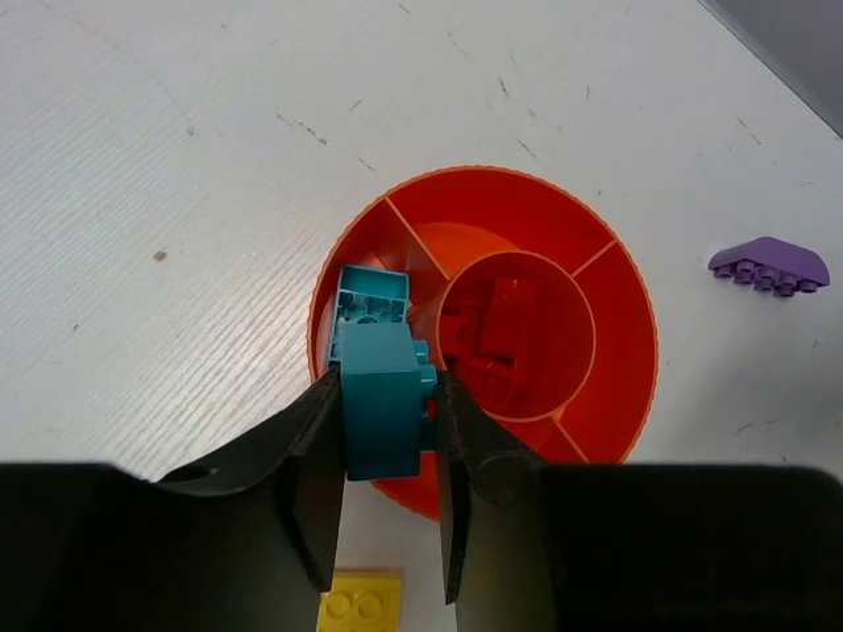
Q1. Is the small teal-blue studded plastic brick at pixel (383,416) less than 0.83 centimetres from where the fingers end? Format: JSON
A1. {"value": false}

